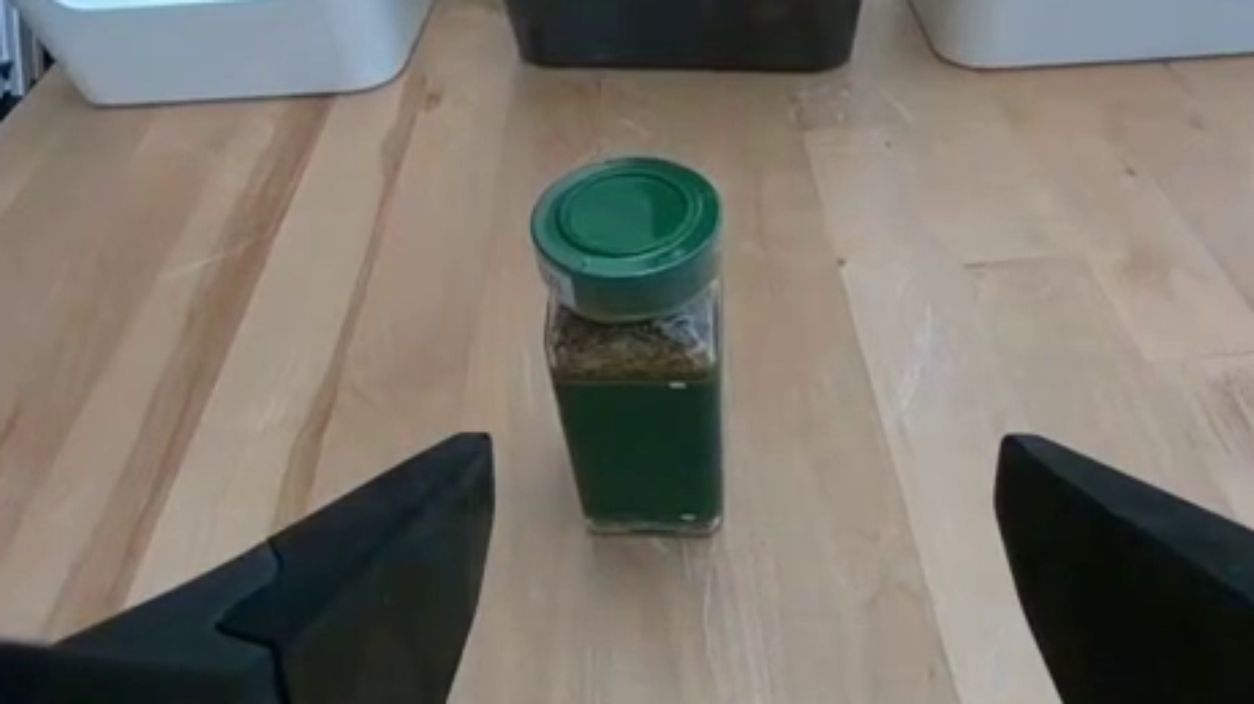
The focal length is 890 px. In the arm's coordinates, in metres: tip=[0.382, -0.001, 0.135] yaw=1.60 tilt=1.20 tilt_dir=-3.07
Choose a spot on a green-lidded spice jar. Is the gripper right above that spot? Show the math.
Green-lidded spice jar: pixel (624, 218)
Going straight down, the gripper lands: below the image
Offset right in the image ≈ -0.022 m
Offset up in the image ≈ 0.098 m
Image right, in the arm's axes = (cos(yaw), sin(yaw)) = (cos(1.60), sin(1.60)) = (-0.029, 1.000)
Image up, in the arm's axes = (-sin(yaw), cos(yaw)) = (-1.000, -0.029)
Move = offset right × image right + offset up × image up = -0.022 × (-0.029, 1.000) + 0.098 × (-1.000, -0.029) = (-0.097, -0.025) m
Target = tip + move = (0.382, -0.001) + (-0.097, -0.025) = (0.285, -0.026) m
Length of the move = √((-0.097)² + (-0.025)²) = 0.100 m
Lined up (within 0.02 m)? 0.100 ≥ 0.02, so no
